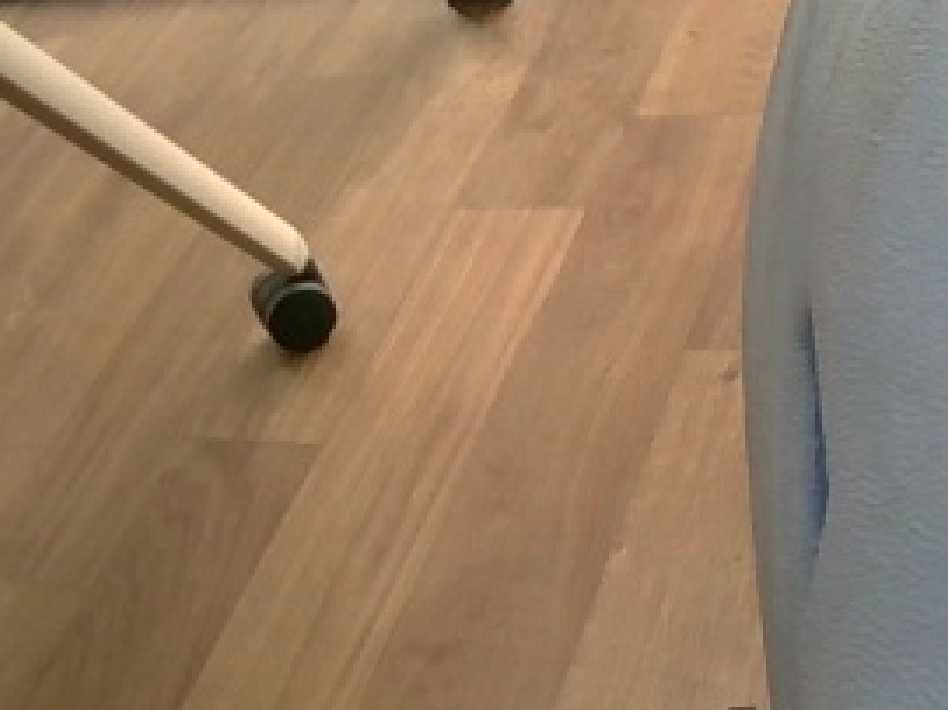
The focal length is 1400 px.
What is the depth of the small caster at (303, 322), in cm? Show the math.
Actual size ≈ 5.6 cm
Edges: (279, 274), (317, 349)
Size in pixels = √((317 - 279)² + (349 - 274)²) = 84 px
Distance from the camera = focal length × actual size / size in pixels = 1400 × 5.6 / 84 = 93.3 cm
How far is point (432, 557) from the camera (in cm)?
79.9
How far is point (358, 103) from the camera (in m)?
1.175
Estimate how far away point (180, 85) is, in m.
1.290
